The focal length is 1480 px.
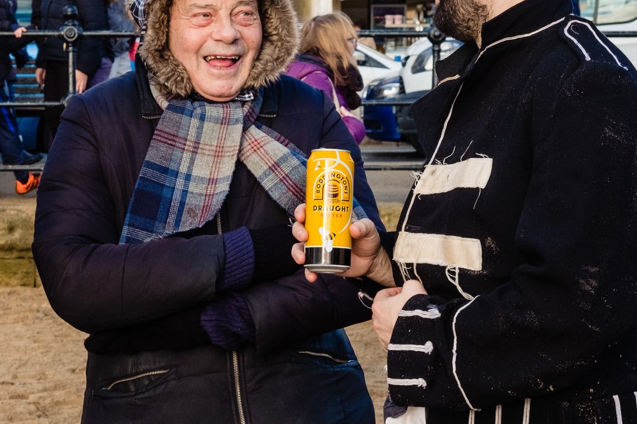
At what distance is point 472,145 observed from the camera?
92.3 inches

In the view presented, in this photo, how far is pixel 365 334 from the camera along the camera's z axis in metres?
8.13

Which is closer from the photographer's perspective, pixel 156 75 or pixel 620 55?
pixel 620 55

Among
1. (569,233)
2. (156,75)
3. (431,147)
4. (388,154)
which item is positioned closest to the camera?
(569,233)

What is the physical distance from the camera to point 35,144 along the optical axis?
12.5 metres

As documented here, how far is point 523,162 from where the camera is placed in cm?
225

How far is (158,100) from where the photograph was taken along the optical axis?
2.98 metres

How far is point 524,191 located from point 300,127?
34.3 inches

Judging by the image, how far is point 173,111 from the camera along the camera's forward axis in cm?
295

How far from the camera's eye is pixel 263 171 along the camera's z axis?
2931mm

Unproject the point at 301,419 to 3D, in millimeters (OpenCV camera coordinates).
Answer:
(-31, 395, 2809)

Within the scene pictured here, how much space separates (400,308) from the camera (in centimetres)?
234

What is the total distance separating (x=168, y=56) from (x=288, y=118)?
0.27m

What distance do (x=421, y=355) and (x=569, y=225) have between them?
312 mm

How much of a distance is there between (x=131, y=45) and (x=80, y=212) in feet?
24.2

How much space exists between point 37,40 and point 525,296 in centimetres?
970

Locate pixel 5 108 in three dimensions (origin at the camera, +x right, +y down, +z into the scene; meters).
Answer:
(-1.86, -0.62, 8.77)

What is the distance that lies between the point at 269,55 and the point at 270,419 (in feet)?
2.48

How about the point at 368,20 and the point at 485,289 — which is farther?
the point at 368,20

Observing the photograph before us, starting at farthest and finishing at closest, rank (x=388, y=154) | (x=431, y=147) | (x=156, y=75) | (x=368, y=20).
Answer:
(x=368, y=20) > (x=388, y=154) > (x=156, y=75) > (x=431, y=147)

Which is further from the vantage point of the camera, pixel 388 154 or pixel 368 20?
pixel 368 20

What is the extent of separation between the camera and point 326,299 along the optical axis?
9.28ft

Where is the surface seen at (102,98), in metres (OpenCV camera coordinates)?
(-0.44, -0.23, 3.00)
